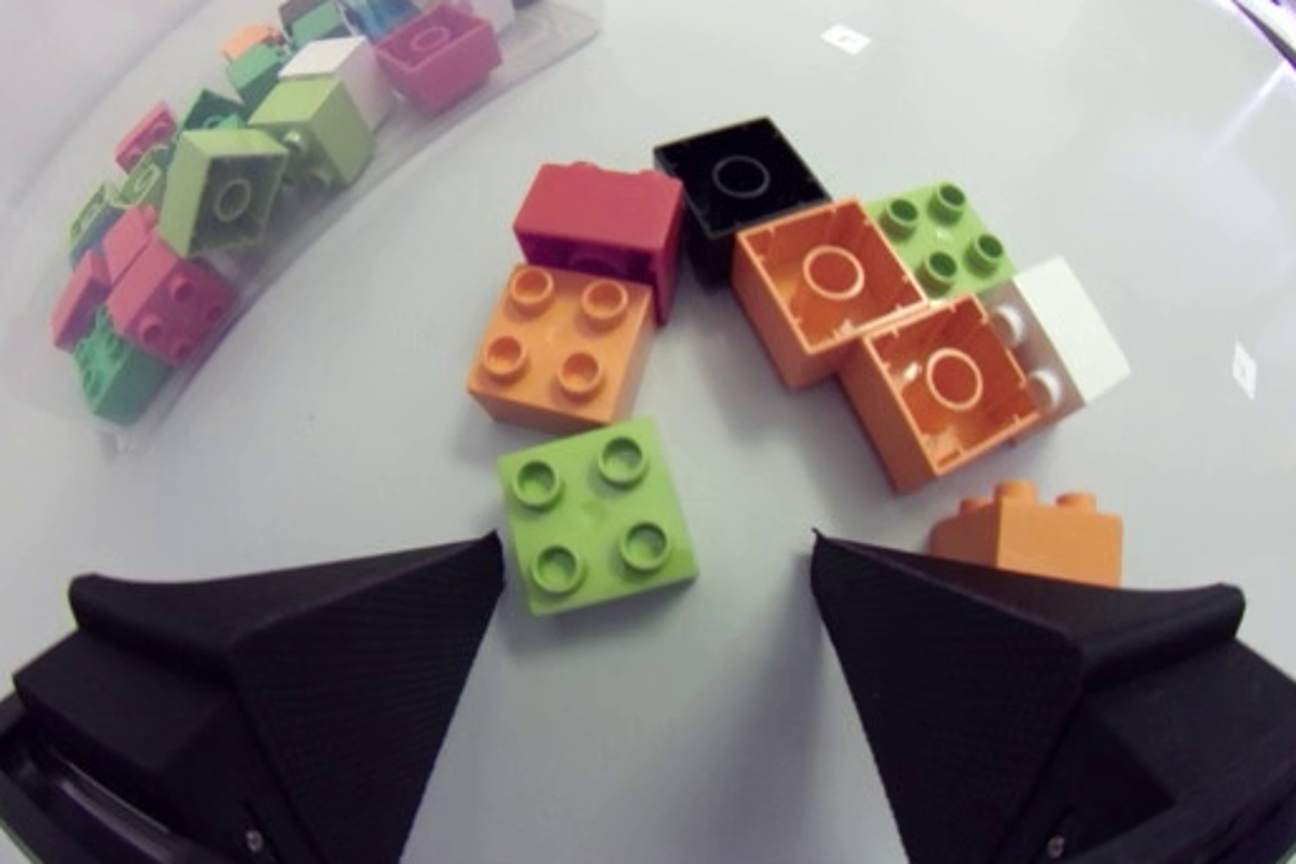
If the orange brick at (1032, 536) slides left in the image, does the sideways gap between it and the lime brick at (600, 516) get smaller?

yes

To line the lime brick at (600, 516) up horizontally with the orange brick at (1032, 536) in the image, which way should it not slide, left or right?

left

